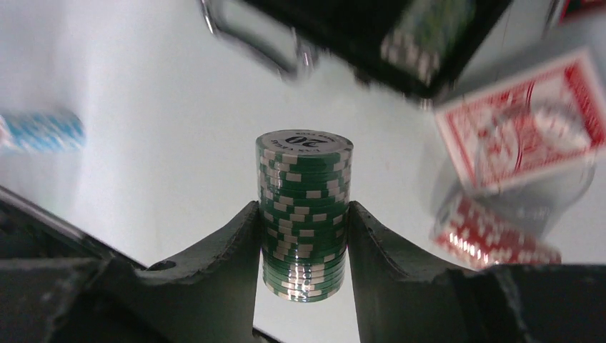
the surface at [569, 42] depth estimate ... 0.197 m
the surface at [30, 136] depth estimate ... 0.293 m
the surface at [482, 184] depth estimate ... 0.202 m
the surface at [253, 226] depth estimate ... 0.120 m
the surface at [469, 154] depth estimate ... 0.206 m
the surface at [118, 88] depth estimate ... 0.316 m
